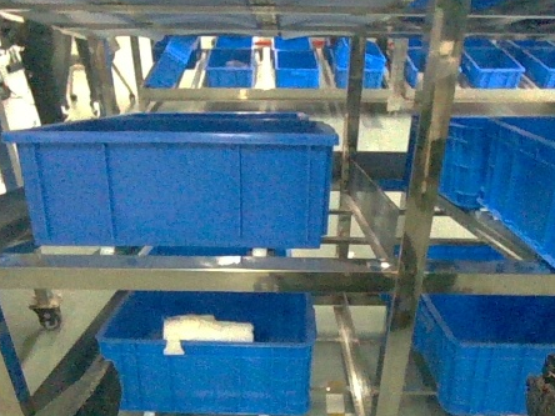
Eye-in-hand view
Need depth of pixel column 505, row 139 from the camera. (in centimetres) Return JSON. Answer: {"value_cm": 87.5}
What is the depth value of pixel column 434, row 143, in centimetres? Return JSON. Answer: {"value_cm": 63.2}
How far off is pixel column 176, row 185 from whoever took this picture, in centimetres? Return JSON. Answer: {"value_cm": 73.6}
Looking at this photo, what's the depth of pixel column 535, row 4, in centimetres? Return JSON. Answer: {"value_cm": 76.5}
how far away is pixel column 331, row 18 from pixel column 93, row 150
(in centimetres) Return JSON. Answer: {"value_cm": 47.1}
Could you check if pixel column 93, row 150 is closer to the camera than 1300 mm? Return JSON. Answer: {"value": true}
